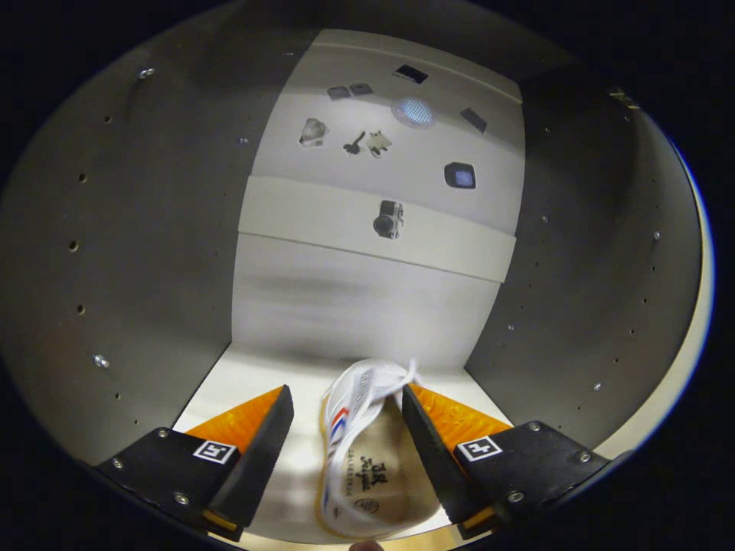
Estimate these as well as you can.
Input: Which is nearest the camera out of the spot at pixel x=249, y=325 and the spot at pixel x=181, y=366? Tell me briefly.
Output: That would be the spot at pixel x=181, y=366.
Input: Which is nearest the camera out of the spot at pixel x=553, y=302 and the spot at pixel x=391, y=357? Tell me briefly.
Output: That would be the spot at pixel x=553, y=302.
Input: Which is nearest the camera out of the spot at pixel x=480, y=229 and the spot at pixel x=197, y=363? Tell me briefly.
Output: That would be the spot at pixel x=197, y=363.
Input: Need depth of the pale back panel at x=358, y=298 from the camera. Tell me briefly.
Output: Roughly 278 mm from the viewpoint.
